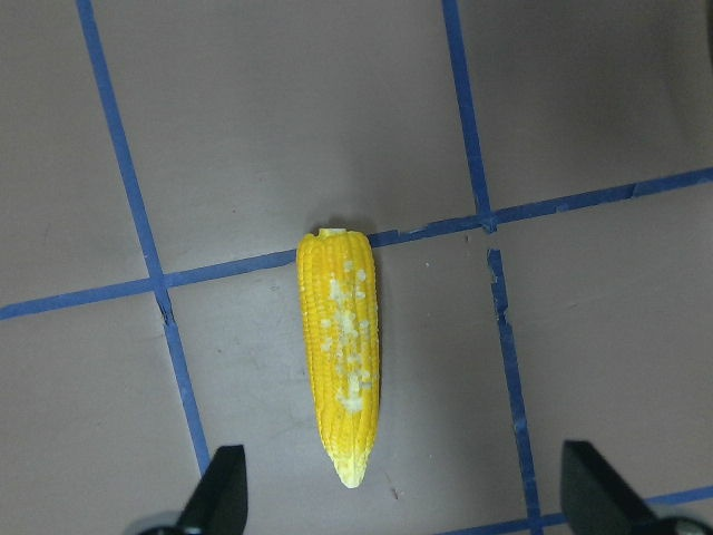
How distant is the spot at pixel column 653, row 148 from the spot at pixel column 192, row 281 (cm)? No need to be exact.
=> 33 cm
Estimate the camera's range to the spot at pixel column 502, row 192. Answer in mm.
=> 359 mm
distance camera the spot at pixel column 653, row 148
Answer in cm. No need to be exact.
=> 35 cm
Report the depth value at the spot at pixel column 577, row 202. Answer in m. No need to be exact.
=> 0.36 m
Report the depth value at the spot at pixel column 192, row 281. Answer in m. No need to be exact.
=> 0.37 m
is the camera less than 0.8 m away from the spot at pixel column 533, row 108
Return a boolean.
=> true
